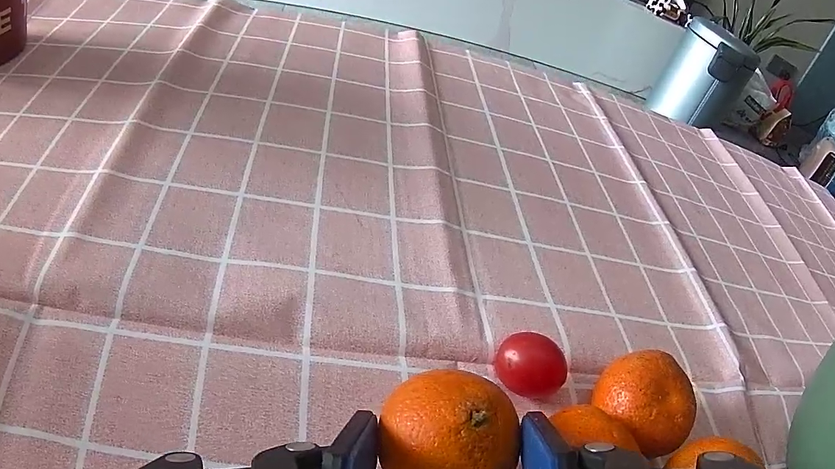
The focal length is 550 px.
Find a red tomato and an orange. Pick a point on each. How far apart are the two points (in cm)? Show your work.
Red tomato: pixel (530, 364), depth ~ 21.2 cm
Orange: pixel (450, 439), depth ~ 13.4 cm
Offset across the image ~ 3.2 cm
Depth offset = 21.2 - 13.4 = 7.8 cm
Straight-line distance = sqrt(offset across the image**2 + depth offset**2) = sqrt(3.2**2 + 7.8**2) = 8.4 cm
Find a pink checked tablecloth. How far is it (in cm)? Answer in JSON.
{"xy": [232, 171], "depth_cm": 25.5}
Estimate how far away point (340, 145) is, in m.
0.299
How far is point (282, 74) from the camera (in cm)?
33.3
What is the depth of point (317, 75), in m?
0.345
